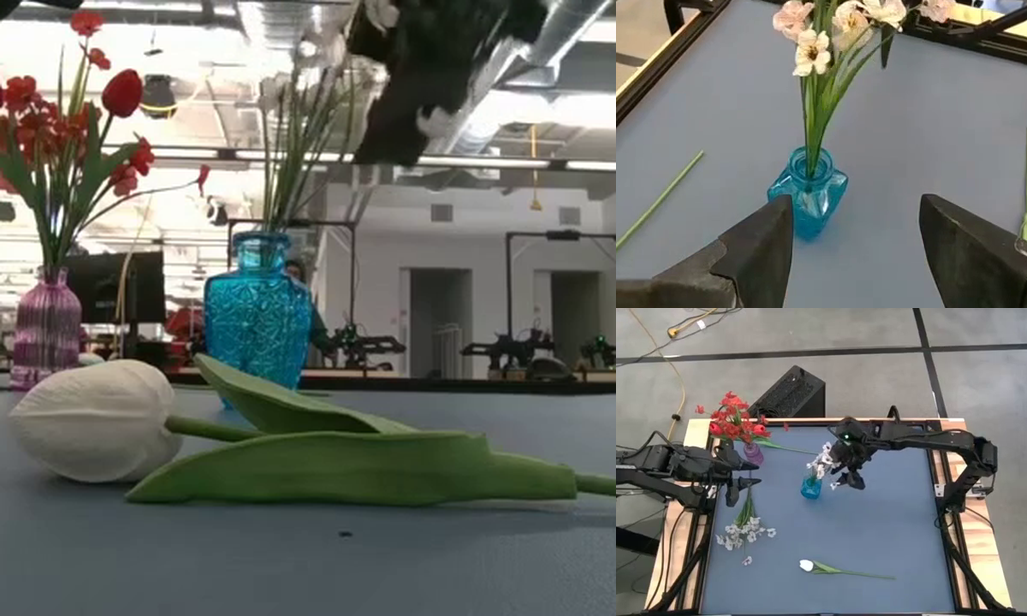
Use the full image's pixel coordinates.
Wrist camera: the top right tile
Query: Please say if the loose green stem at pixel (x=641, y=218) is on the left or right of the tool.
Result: left
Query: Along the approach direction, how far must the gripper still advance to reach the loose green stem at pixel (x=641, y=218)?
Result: Around 26.6 cm forward.
